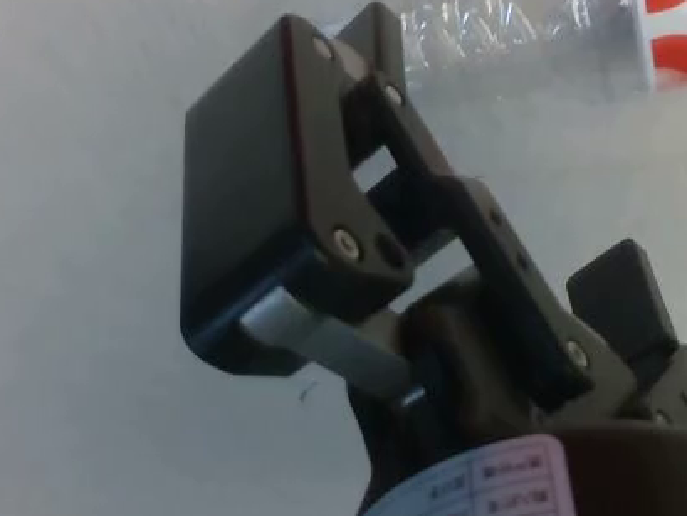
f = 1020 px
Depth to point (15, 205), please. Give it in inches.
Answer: 17.6
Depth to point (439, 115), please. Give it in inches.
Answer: 15.6
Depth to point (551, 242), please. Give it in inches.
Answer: 16.8
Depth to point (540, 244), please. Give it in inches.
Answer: 16.8
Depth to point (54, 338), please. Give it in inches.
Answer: 19.4
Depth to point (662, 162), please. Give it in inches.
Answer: 15.7
